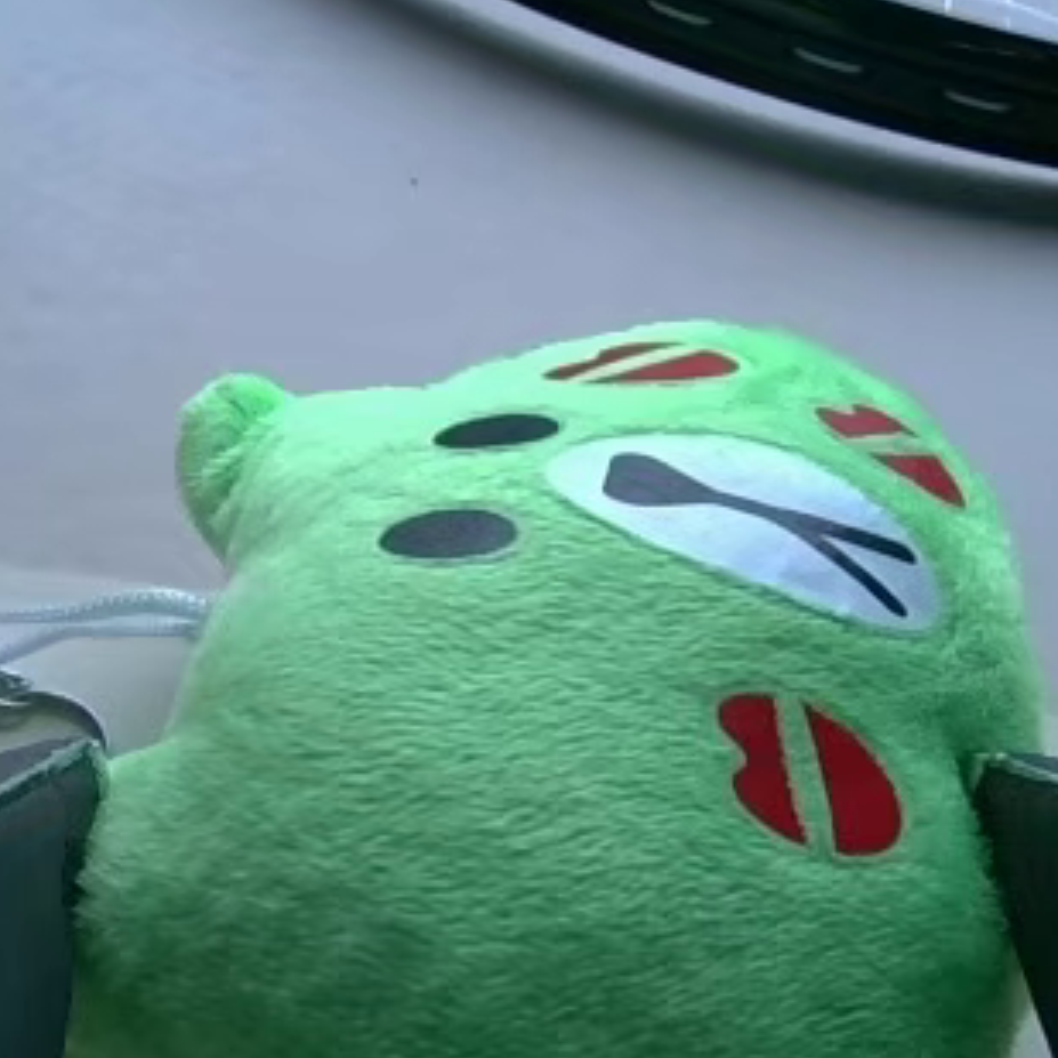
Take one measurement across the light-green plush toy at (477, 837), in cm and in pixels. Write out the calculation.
True size ≈ 7.8 cm
Edges: (76, 978), (1030, 645)
Apparent size = √((1030 - 76)² + (978 - 645)²) = 1010 px
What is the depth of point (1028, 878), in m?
0.10
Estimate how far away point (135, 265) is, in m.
0.19
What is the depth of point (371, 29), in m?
0.24
